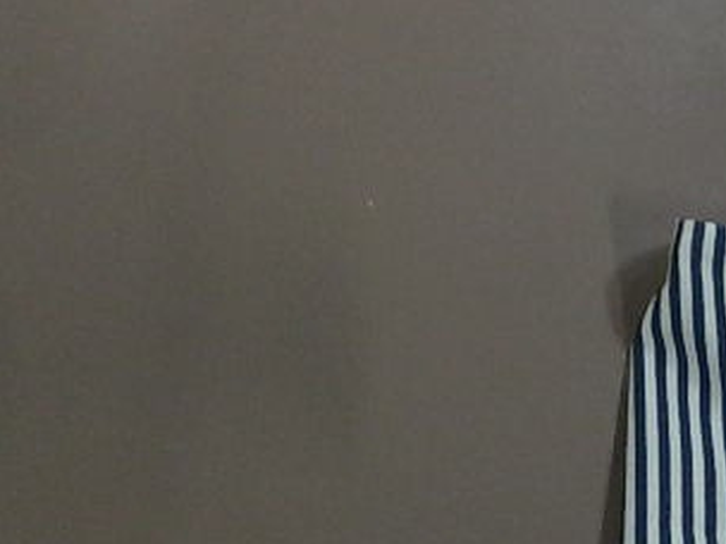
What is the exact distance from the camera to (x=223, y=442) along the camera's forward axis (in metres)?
0.288

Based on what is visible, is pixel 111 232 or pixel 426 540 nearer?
pixel 426 540

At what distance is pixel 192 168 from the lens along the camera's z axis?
1.023 ft

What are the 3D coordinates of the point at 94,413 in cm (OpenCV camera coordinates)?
(-6.6, 3.5, 28.9)

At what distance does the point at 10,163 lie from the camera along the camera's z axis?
1.010ft

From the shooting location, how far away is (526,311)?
30.7cm

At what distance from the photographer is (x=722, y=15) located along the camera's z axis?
344 millimetres

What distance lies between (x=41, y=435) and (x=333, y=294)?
0.079 meters

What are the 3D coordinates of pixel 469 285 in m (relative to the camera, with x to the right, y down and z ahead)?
(0.029, 0.004, 0.307)

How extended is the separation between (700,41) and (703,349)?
0.335 ft

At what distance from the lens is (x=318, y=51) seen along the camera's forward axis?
0.327m

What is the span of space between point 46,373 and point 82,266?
0.029 m

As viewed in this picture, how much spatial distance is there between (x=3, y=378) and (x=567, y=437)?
0.472 feet

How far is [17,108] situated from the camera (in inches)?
12.33

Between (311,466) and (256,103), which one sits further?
(256,103)

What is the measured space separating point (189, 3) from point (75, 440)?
12.8 cm

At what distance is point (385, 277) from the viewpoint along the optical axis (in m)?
0.306

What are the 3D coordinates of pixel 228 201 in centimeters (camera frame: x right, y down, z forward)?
(-3.6, -1.9, 30.9)

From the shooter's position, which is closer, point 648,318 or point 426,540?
point 426,540

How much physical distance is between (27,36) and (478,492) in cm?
17.7

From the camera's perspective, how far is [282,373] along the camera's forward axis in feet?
0.968
